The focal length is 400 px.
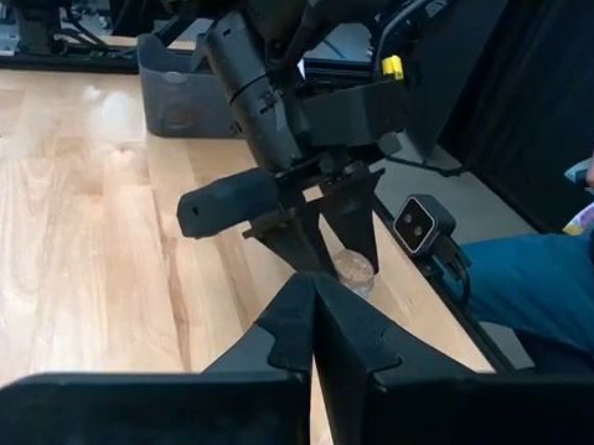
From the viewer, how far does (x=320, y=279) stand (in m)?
0.099

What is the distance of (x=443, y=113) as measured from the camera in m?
2.226

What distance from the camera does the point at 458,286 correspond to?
372 mm

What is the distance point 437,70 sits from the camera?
2.199m

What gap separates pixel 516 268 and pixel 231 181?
2.436 feet

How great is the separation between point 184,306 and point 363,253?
14.3 centimetres

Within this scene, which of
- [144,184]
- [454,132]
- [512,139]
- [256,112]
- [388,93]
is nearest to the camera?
[388,93]

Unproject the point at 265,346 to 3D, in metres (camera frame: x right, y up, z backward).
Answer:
(-0.005, -0.020, -0.064)

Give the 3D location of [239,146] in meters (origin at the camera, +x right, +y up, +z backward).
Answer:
(-0.072, 0.094, -0.499)

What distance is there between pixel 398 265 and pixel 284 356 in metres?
0.343

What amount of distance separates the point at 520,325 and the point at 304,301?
848 mm

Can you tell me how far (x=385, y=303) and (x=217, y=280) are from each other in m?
0.143

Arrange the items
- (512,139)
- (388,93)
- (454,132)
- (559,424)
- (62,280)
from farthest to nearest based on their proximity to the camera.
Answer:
1. (454,132)
2. (512,139)
3. (62,280)
4. (388,93)
5. (559,424)

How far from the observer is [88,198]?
0.367 m

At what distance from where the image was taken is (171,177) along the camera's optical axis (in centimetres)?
42.1

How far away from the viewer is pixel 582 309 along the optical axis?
0.723 metres

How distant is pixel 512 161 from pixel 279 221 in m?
2.162

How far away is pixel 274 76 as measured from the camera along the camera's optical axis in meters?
0.270

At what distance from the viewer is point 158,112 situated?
0.464 meters

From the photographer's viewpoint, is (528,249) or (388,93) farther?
(528,249)

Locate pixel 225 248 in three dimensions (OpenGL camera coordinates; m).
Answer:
(-0.065, -0.023, -0.357)

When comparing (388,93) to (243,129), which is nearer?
(388,93)
